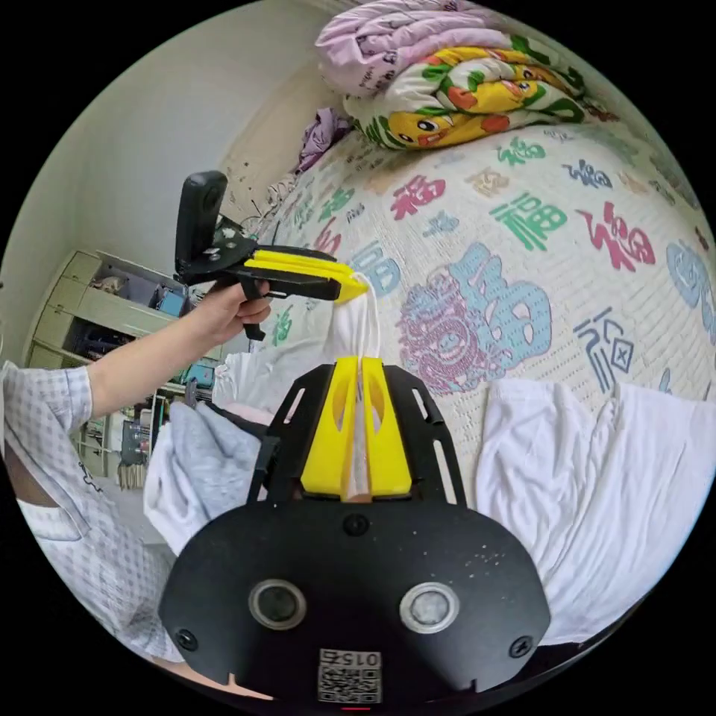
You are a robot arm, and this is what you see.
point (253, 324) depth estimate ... 8.6 inches
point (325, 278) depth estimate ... 6.4 inches
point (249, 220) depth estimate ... 50.6 inches
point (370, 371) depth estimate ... 4.3 inches
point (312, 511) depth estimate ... 1.9 inches
